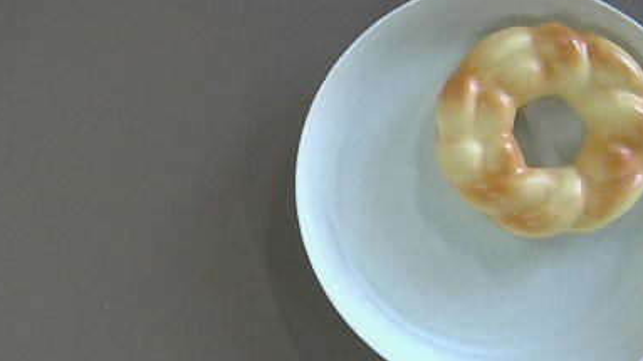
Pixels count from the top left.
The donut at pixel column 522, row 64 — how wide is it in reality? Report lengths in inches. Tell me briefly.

Maybe 4.0 inches.

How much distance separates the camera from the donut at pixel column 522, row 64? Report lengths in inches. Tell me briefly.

I'd estimate 14.4 inches.

